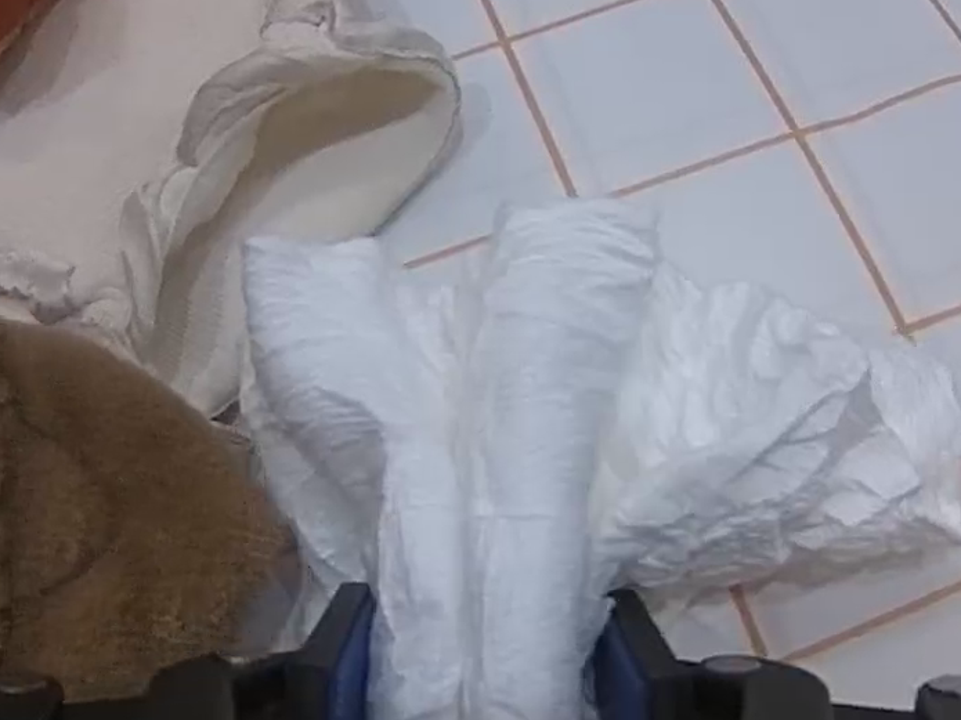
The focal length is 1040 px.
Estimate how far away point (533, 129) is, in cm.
21.7
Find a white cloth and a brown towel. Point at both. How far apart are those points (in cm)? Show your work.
White cloth: at (557, 422), depth ≈ 12.9 cm
Brown towel: at (65, 523), depth ≈ 14.3 cm
Offset across the image ≈ 7.3 cm
Depth offset = 14.3 - 12.9 = 1.4 cm
Straight-line distance = √(offset across the image² + depth offset²) = √(7.3² + 1.4²) = 7.4 cm
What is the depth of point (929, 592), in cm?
16.7
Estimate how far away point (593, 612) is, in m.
0.122
